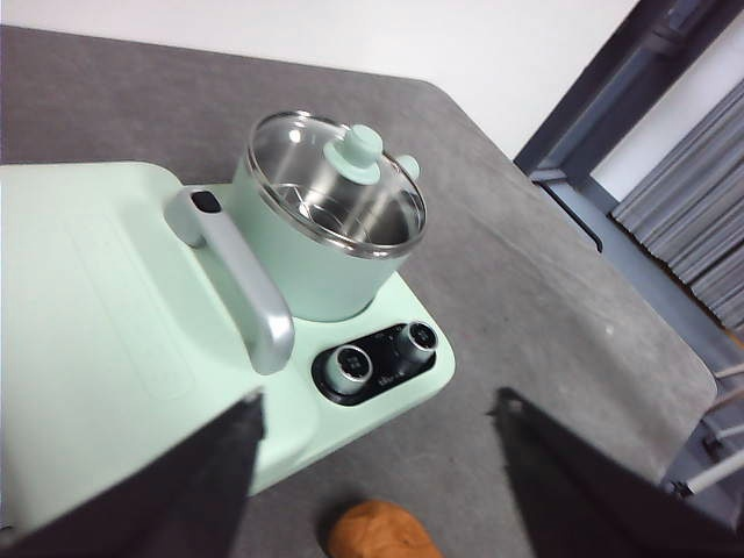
* **approx. length of the lid at pixel [323, 173]:** 16 cm
